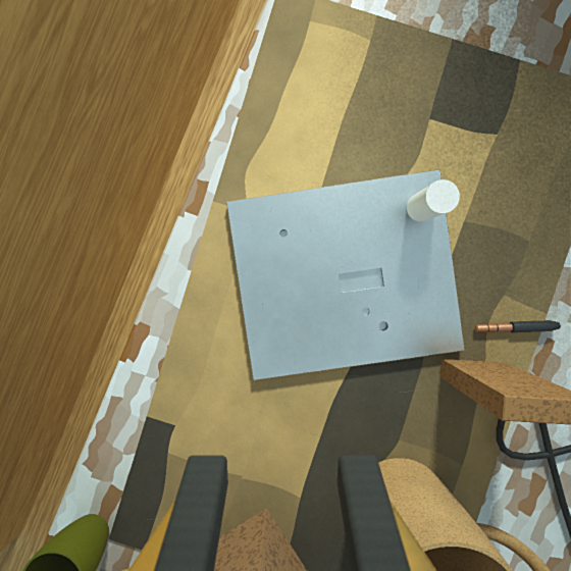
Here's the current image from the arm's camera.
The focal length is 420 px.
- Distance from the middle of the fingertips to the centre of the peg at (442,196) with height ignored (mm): 140 mm
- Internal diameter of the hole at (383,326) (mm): 8 mm
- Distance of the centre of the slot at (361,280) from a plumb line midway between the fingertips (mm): 66 mm
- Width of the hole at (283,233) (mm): 6 mm
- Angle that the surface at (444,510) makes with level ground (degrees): 88 degrees
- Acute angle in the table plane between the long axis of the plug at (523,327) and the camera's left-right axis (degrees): 2 degrees
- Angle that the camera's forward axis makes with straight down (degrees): 2 degrees
